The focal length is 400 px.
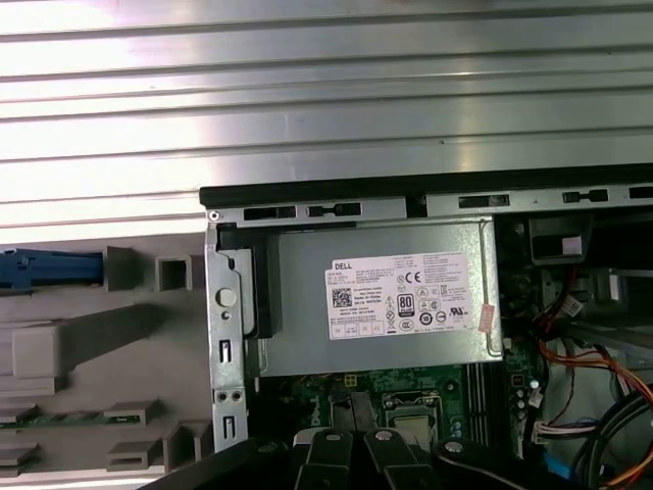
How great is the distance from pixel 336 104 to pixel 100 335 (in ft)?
0.909

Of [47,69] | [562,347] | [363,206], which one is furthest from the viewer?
[47,69]

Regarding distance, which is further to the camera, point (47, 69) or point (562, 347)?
point (47, 69)

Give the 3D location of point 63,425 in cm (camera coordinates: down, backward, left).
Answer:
(15.1, -34.5, 22.7)

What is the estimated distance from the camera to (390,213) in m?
0.208

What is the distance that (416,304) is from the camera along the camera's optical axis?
216 mm

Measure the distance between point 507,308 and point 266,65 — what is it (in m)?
0.313

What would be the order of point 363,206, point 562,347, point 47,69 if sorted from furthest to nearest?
point 47,69, point 562,347, point 363,206

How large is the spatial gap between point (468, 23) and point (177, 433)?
460 millimetres

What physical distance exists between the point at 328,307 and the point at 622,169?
171 mm

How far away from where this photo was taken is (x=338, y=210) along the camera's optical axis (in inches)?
8.17

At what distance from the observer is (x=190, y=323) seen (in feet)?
1.204

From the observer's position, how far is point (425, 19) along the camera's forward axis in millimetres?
384

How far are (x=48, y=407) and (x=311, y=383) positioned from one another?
0.240 meters

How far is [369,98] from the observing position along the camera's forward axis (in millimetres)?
381

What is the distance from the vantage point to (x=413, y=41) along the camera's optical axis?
1.256 ft

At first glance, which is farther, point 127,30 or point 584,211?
point 127,30

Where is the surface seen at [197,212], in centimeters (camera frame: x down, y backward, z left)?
(-3.5, -37.6, 12.1)

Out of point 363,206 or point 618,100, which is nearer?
point 363,206

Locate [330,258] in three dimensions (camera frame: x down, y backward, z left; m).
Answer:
(0.005, -0.216, -0.002)

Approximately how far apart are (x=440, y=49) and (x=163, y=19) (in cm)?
26.5

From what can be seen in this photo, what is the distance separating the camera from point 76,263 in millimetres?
298

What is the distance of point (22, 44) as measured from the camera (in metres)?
0.379
